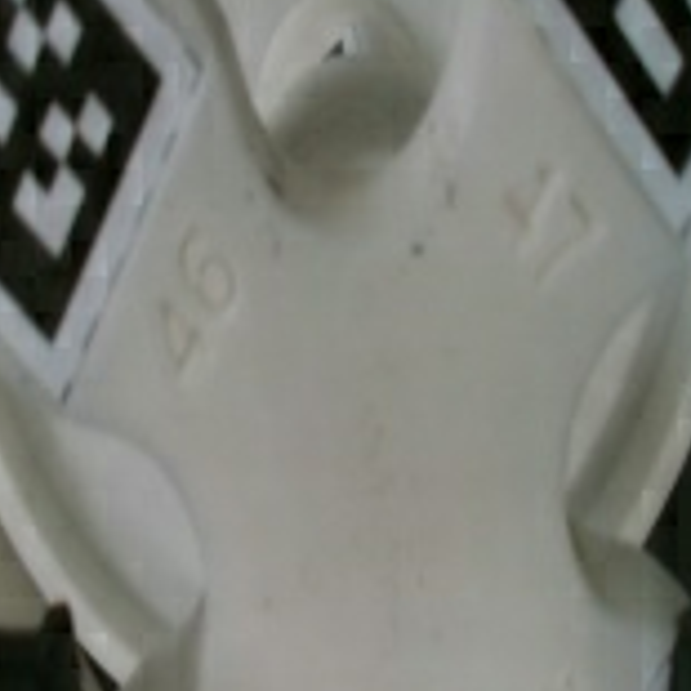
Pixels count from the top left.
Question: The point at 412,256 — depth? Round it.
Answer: Maybe 3 inches.

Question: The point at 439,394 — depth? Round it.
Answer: Maybe 3 inches.

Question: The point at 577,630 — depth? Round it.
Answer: Maybe 3 inches.

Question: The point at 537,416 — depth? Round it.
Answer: Maybe 3 inches.

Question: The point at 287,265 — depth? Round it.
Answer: Maybe 3 inches.

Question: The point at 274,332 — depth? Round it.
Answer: Maybe 3 inches.

